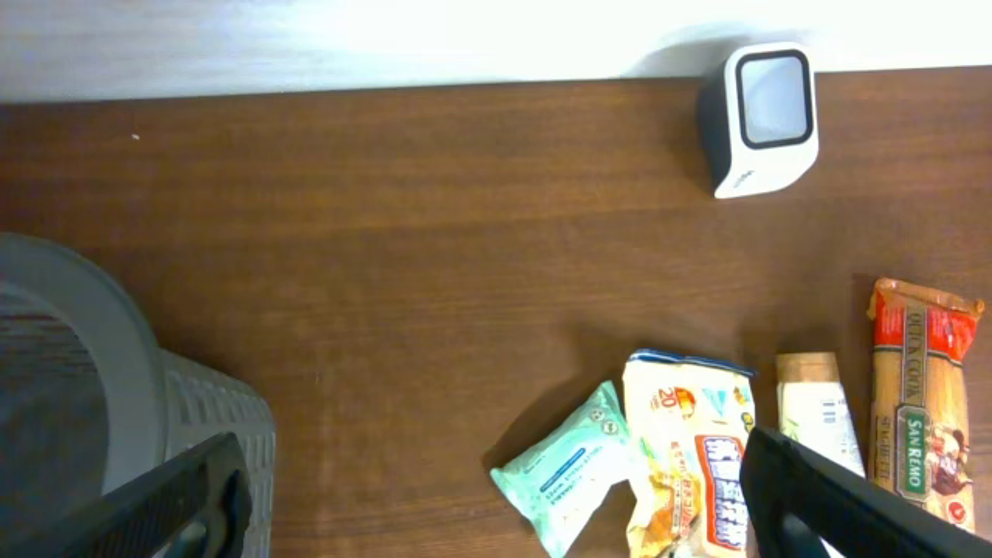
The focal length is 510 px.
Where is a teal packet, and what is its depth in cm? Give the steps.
Location: (555, 481)
Edges: (524, 515), (629, 432)
Size in pixels = √((629 - 524)² + (515 - 432)²) = 134 px
Actual size ≈ 11.1 cm
Depth = focal length · actual size / size in pixels = 510 · 11.1 / 134 = 42.2 cm
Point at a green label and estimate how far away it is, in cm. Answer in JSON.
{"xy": [915, 417], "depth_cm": 44.4}
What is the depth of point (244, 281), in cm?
45.7
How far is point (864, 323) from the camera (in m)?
0.500
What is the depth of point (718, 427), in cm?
40.5
